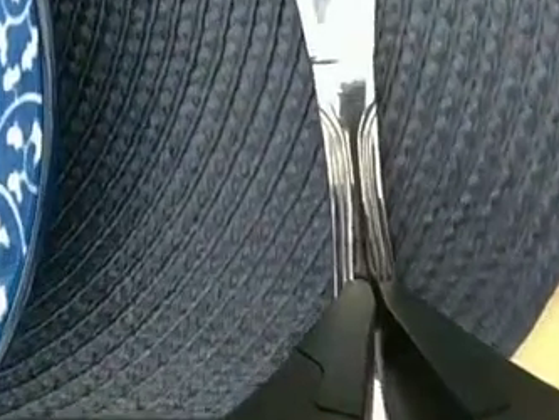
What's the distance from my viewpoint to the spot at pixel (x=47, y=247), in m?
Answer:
About 0.122 m.
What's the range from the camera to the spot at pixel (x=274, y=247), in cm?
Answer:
About 11.3 cm.
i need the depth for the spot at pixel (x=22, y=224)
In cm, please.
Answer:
About 10.4 cm.
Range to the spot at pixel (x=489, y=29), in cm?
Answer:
About 9.9 cm.
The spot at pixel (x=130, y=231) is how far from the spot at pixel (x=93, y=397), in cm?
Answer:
About 4.0 cm.
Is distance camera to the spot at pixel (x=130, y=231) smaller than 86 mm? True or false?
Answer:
False.
